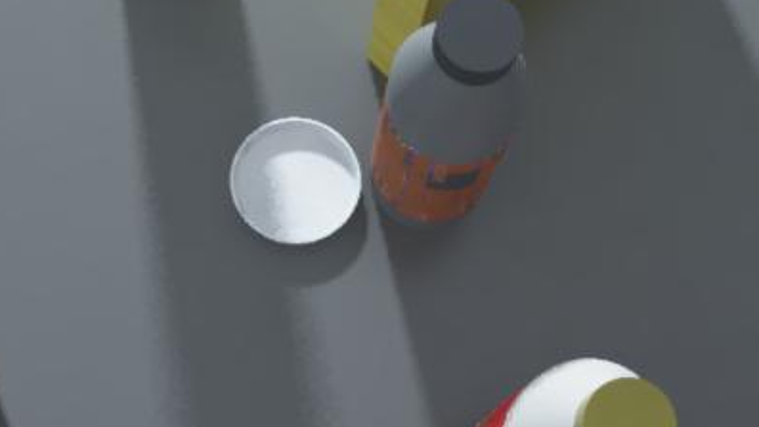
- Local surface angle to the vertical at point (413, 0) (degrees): 0 deg
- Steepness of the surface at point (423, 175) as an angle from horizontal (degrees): 90 deg
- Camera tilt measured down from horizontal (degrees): 74 deg
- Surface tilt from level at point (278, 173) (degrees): 0 deg
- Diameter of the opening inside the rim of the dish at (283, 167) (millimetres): 56 mm
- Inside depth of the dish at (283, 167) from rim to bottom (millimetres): 7 mm
